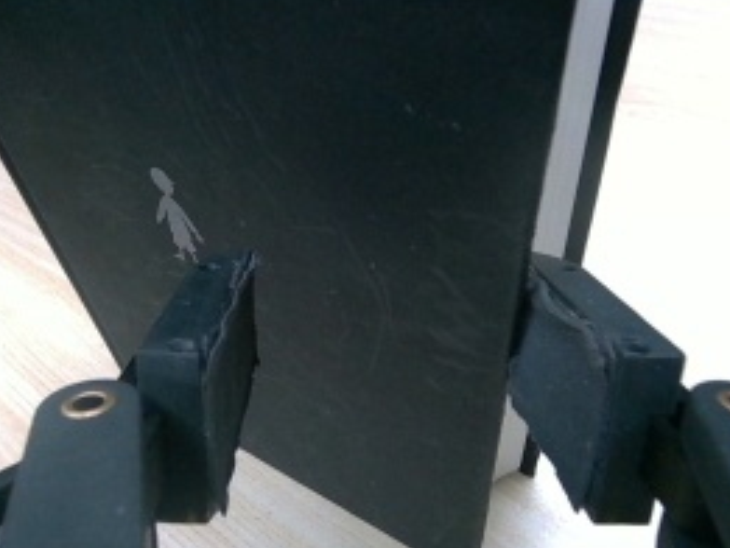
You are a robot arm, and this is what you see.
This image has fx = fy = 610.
Determine the distance from the spot at pixel x=250, y=188 to the spot at pixel x=468, y=317. I need it in inches. Return JSON.
=> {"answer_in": 2.1}
How much extra distance from the camera does the spot at pixel x=116, y=345 have compared with the spot at pixel x=250, y=188, in inches? Return JSON.
=> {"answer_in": 3.8}
Say the depth of the spot at pixel x=236, y=71. I need it in inches. Return JSON.
=> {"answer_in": 4.0}
What's the distance to the spot at pixel x=683, y=437 from the camera position, in inches? Return JSON.
=> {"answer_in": 2.7}
